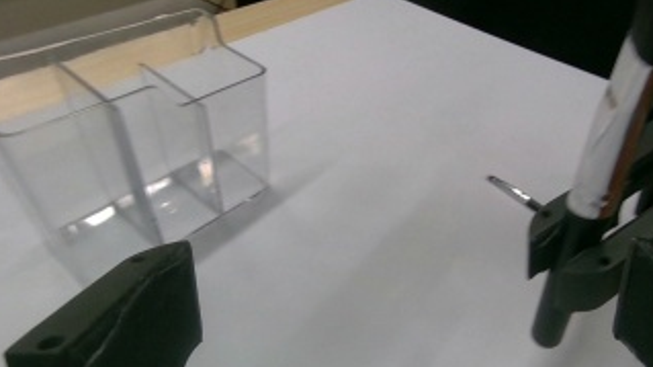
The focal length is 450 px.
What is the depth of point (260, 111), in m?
0.257
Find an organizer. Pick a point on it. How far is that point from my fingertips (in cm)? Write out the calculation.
Where the fingertips would meet: at (400, 257), depth ≈ 11.4 cm
Organizer: at (119, 111), depth ≈ 18.6 cm
Ahead = object depth - fingertip depth = 18.6 - 11.4 = 7.2 cm
Right of the fingertips ≈ -11.2 cm
Down from the fingertips ≈ -5.6 cm
Straight-line distance = √(ahead² + right² + down²) = √(7.2² + (-11.2)² + (-5.6)²) = 14.4 cm
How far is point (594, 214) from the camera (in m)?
0.123
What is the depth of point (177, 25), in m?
0.248
